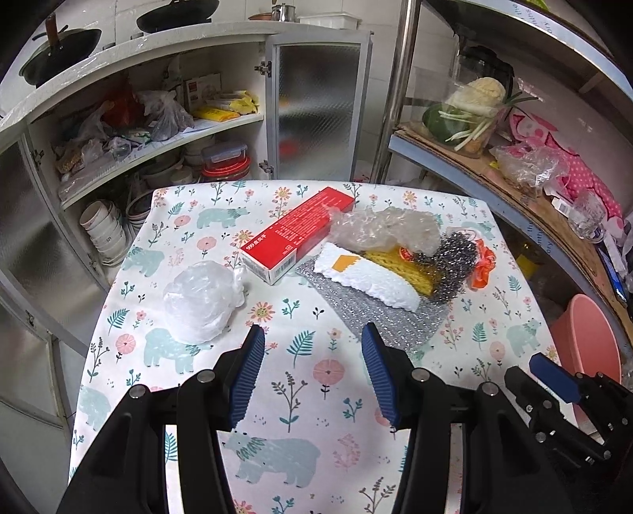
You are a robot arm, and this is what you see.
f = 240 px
Q: is the camera less than 7.7 centimetres away from the crumpled white plastic bag near (201, 300)
A: nope
Q: Which is the more distant of the orange crumpled wrapper near (482, 265) and the open white cupboard near (158, 131)?
A: the open white cupboard
Q: What's the distance from my viewpoint to the white foam block near (367, 276)?
A: 19.8 centimetres
Q: Which is nearer to us in this shot, the bear-and-flower printed tablecloth near (316, 395) or the long red cardboard box near (297, 233)?
A: the bear-and-flower printed tablecloth
Q: Tell me if the steel wool scourer near (454, 257) is nearer to the camera than 8 centimetres.
A: nope
Q: Who's closer to the camera, the point at (274, 376) or the silver glittery scouring cloth near (379, 316)?
A: the point at (274, 376)
Q: What's the z-distance of the point at (444, 375) from the camera?
A: 17.0 centimetres
Q: Which one is closer up, the point at (228, 446) or the point at (118, 316)?
A: the point at (228, 446)
